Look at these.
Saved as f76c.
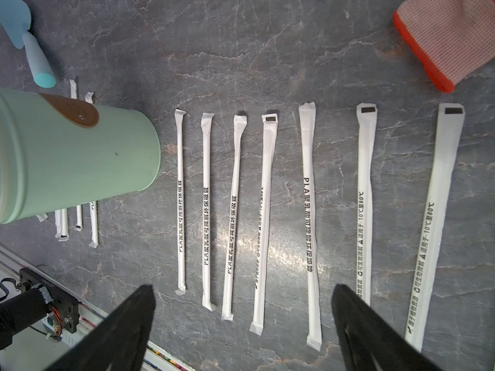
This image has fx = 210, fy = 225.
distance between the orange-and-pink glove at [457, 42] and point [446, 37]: 0.7 cm
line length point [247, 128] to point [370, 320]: 18.2 cm
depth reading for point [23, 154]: 14.6 cm
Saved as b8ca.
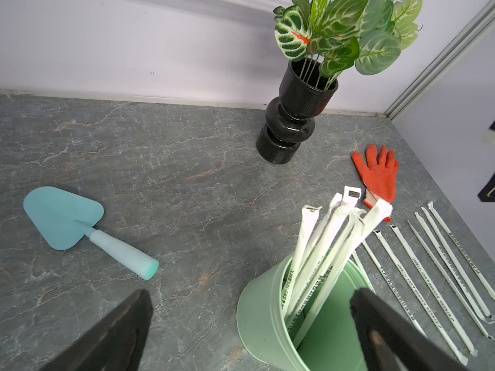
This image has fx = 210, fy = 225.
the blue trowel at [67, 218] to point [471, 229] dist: 87.6 cm
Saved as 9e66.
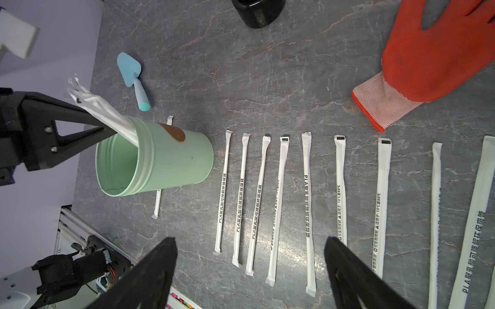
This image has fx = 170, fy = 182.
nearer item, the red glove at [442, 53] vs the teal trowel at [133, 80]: the red glove
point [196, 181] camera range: 34.7 cm
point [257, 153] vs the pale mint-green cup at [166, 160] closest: the pale mint-green cup at [166, 160]
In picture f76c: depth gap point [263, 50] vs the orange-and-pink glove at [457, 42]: 5.3 cm
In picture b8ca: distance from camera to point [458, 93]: 57.8 cm
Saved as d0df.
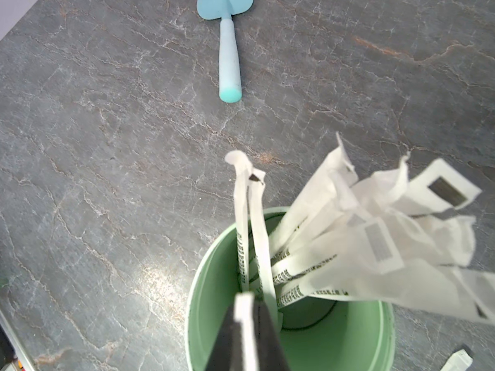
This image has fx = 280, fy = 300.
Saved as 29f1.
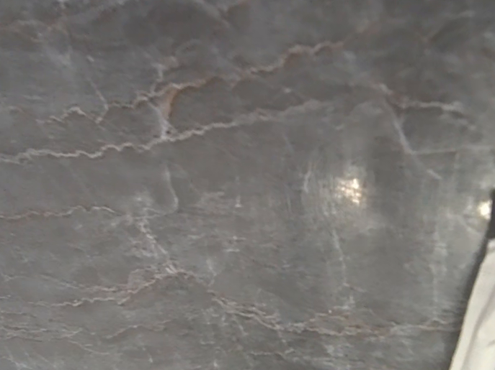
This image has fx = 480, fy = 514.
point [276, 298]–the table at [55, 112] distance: 7.2 cm
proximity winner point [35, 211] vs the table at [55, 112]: the table at [55, 112]
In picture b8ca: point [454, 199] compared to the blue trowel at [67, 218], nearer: the blue trowel at [67, 218]
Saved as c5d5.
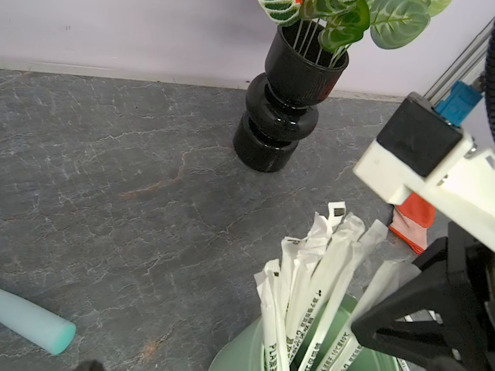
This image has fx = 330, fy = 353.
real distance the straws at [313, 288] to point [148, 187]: 28.2 cm
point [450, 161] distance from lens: 12.9 cm
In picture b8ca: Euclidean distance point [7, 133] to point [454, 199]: 100.6 cm
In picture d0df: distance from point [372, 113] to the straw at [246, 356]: 29.0 cm
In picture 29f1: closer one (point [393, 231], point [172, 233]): point [393, 231]
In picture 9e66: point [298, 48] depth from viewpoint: 29.8 cm
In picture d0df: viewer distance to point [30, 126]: 37.0 cm
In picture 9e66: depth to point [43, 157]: 16.9 cm
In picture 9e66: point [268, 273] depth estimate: 29.7 cm
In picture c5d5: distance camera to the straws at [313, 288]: 19.6 cm
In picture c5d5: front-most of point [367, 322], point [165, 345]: point [367, 322]
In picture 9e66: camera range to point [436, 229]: 20.9 cm
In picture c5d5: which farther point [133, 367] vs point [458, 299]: point [133, 367]
